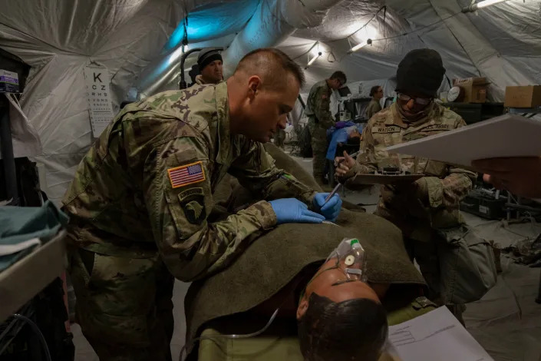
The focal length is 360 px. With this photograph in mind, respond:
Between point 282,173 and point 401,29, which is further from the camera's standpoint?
point 401,29

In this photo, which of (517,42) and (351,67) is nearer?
(517,42)

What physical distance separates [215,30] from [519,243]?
5.65 m

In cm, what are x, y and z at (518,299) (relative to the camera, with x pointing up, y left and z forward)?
(-86, -181, 259)

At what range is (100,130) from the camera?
104 inches

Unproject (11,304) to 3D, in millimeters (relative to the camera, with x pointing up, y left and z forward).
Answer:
(-137, 286, 393)

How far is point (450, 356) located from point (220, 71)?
2464 mm

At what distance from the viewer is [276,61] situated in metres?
1.26

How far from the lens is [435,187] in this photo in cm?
162

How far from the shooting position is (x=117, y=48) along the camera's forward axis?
2854mm

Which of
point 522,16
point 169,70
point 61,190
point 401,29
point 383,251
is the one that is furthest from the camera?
point 169,70

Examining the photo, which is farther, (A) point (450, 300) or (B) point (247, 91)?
(A) point (450, 300)

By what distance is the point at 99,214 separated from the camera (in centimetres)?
121

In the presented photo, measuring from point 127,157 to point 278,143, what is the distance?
7.20 meters

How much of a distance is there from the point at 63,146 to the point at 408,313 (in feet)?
7.91

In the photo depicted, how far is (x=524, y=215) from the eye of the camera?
3.99 m

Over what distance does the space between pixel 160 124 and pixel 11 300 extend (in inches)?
28.0

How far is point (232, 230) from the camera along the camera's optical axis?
1.14 meters

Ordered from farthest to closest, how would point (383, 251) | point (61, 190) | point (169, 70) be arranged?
point (169, 70) > point (61, 190) > point (383, 251)

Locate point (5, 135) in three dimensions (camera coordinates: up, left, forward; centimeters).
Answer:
(20, 116, 155)

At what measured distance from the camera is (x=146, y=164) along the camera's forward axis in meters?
1.03

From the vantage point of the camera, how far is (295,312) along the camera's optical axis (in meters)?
1.10

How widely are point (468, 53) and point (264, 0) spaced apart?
8.78 feet
